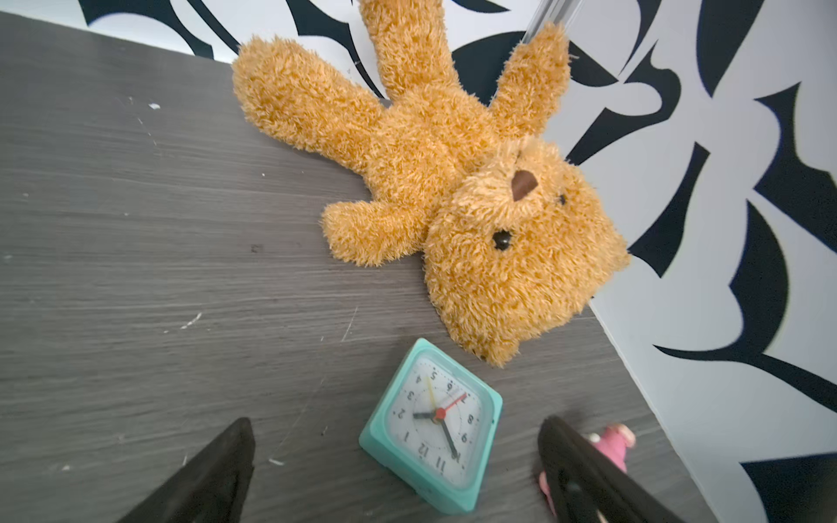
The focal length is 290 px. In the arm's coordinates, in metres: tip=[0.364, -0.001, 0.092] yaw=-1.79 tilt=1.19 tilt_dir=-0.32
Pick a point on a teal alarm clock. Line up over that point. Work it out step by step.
Teal alarm clock: at (431, 426)
Going straight down, the gripper lands at: (367, 470)
Offset right in the picture ~ 0.028 m
Offset up in the picture ~ 0.016 m
Picture right, in the arm's axes = (cos(yaw), sin(yaw)) = (cos(-1.79), sin(-1.79)) = (-0.217, -0.976)
Picture up, in the arm's axes = (-sin(yaw), cos(yaw)) = (0.976, -0.217)
Move = offset right * picture right + offset up * picture up = 0.028 * (-0.217, -0.976) + 0.016 * (0.976, -0.217) = (0.010, -0.031) m
Target = tip + move = (0.364, -0.001) + (0.010, -0.031) = (0.374, -0.032) m
Distance to move = sqrt(0.010**2 + (-0.031)**2) = 0.033 m
Lined up before moving (within 0.02 m)? 0.033 >= 0.02, so no
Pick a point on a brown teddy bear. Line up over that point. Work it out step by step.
Brown teddy bear: at (481, 198)
Going straight down, the gripper lands at: (367, 470)
Offset right in the picture ~ 0.044 m
Offset up in the picture ~ 0.118 m
Picture right, in the arm's axes = (cos(yaw), sin(yaw)) = (cos(-1.79), sin(-1.79)) = (-0.217, -0.976)
Picture up, in the arm's axes = (-sin(yaw), cos(yaw)) = (0.976, -0.217)
Move = offset right * picture right + offset up * picture up = 0.044 * (-0.217, -0.976) + 0.118 * (0.976, -0.217) = (0.106, -0.069) m
Target = tip + move = (0.364, -0.001) + (0.106, -0.069) = (0.470, -0.070) m
Distance to move = sqrt(0.106**2 + (-0.069)**2) = 0.126 m
Lined up before moving (within 0.02 m)? 0.126 >= 0.02, so no
